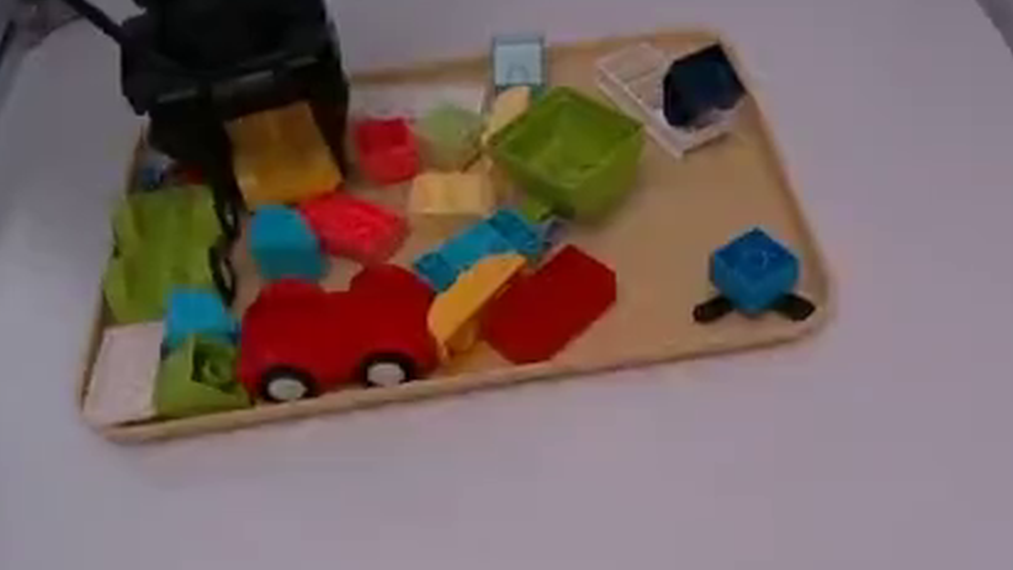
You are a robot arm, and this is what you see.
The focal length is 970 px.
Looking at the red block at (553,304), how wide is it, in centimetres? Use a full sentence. Width-wise, the red block at (553,304) comes in at 4 cm.
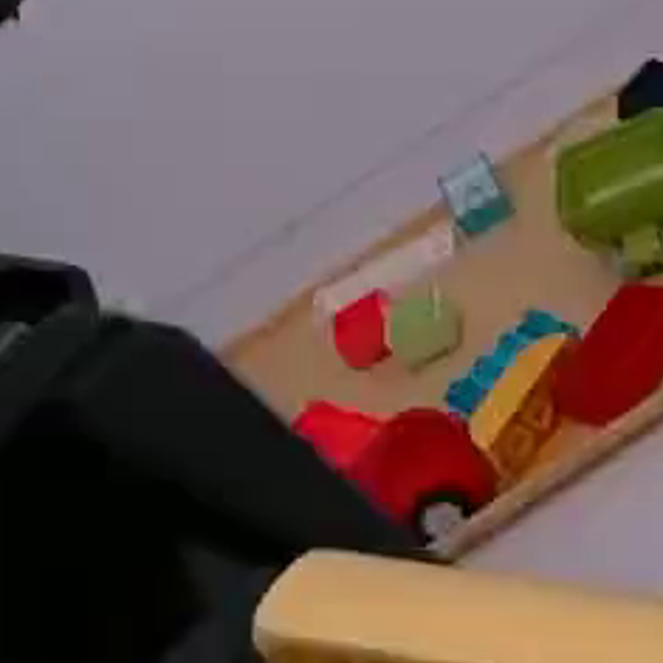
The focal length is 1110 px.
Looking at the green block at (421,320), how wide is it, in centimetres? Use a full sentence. Width-wise, the green block at (421,320) comes in at 4 cm.
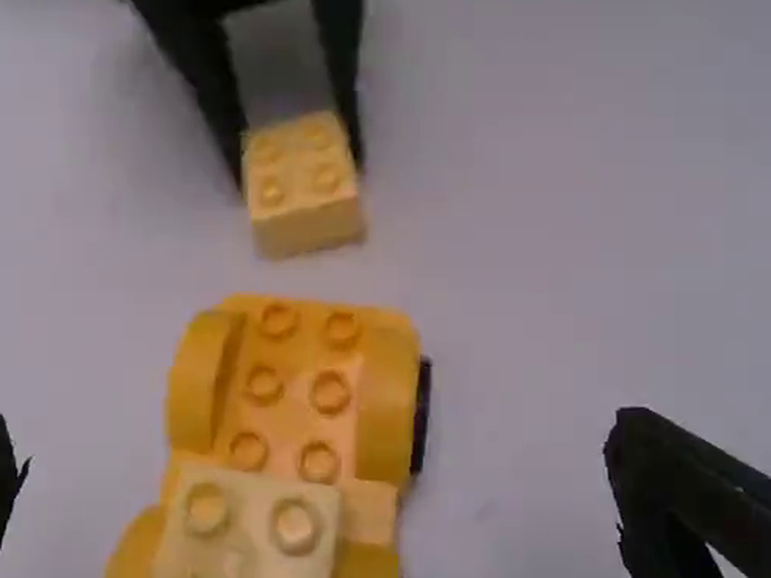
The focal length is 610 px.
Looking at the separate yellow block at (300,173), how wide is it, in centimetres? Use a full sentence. Width-wise, the separate yellow block at (300,173) comes in at 3 cm.
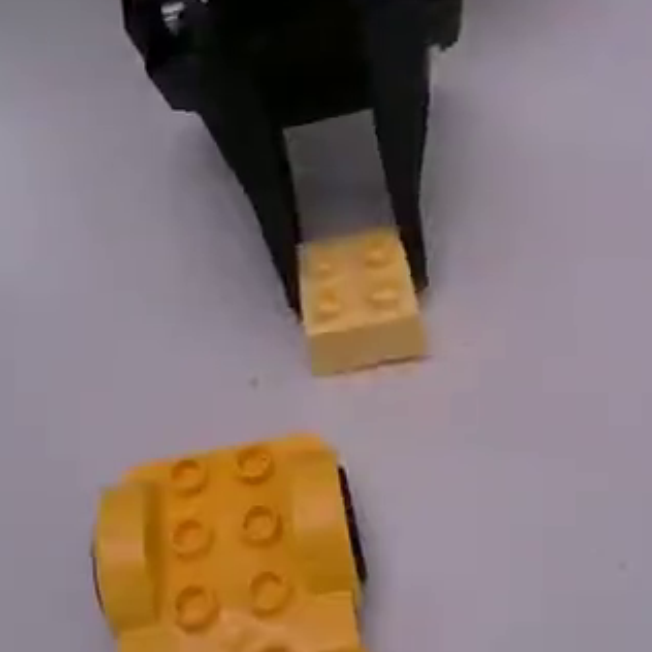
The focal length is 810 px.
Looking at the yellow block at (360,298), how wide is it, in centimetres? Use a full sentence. Width-wise, the yellow block at (360,298) comes in at 3 cm.
